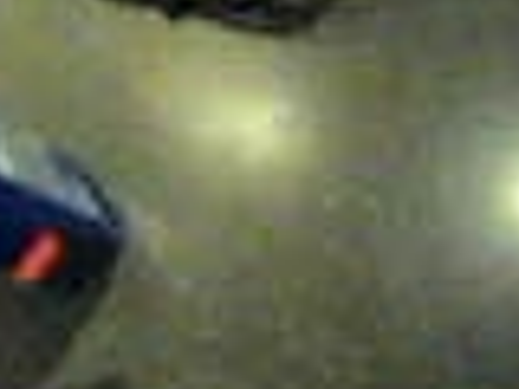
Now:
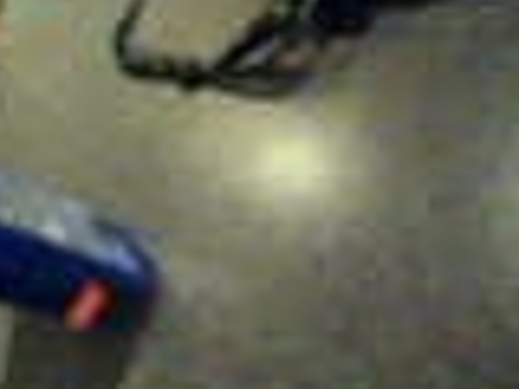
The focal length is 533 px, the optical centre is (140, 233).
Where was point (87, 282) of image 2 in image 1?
[41, 229]
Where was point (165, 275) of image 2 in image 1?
[132, 228]
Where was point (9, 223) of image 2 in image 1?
out of view
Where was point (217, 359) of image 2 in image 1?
[185, 328]
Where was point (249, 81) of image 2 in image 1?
[248, 14]
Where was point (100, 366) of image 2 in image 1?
[51, 327]
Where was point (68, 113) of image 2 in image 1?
[26, 35]
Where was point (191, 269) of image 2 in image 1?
[163, 223]
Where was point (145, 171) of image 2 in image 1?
[113, 105]
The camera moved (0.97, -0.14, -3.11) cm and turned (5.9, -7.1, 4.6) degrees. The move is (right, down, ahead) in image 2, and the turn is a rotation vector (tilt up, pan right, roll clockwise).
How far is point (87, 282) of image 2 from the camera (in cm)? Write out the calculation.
Same point in image 1: (41, 229)
Lens distortion: small
With the camera's turn undone = (41, 229) rotated by (-5.9, 7.1, -4.6) degrees = (110, 289)
Shift in x = 110 - 87 = 23 px
Pixels from centre = 110 - 140 = -30 px
Depth = (focal length * move right - pixels from centre * move ahead) / shift = (533 * 0.97 - (-30) * (-3.11)) / 23 = (517.01 - 93.3) / 23 = 423.71 / 23 = 18.4 cm
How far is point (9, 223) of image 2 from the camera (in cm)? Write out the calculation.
Same point in image 1: out of view, so can't triangulate
Depth ≈ 16.8 cm
